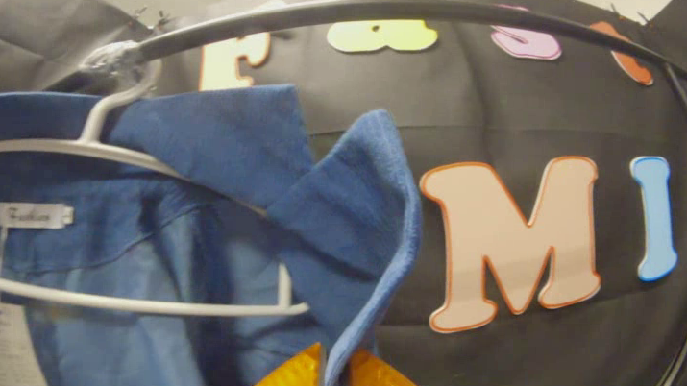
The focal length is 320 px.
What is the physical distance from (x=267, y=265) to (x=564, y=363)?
1.852ft

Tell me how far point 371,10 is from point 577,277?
1.781 ft

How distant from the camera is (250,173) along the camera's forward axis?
15.9 centimetres

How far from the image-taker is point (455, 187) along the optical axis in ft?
1.516

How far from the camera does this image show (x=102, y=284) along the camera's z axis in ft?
0.413

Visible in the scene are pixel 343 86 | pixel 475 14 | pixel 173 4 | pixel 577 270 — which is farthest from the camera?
pixel 173 4

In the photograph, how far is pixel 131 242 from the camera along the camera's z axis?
140mm

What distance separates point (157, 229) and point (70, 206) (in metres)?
0.060

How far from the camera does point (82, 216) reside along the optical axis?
0.421ft

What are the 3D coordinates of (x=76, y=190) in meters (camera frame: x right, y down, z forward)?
(-0.157, -0.006, 0.130)

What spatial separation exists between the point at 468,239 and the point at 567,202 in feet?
0.680

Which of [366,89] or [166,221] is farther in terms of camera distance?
[366,89]

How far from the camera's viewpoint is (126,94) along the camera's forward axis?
0.152 meters

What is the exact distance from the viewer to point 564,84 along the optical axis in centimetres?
49.9

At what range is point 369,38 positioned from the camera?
0.586 metres

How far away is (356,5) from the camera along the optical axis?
15.3cm

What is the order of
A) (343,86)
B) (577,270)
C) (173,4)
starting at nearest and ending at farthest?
(577,270)
(343,86)
(173,4)

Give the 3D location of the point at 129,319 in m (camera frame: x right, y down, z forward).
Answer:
(-0.124, 0.081, 0.131)

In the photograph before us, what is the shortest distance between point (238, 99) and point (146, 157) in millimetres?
65

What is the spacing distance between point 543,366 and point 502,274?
0.734 ft

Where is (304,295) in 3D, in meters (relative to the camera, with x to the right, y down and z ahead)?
(-0.022, 0.067, 0.166)

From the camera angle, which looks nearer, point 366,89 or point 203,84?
point 366,89

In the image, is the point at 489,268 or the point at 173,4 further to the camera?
the point at 173,4
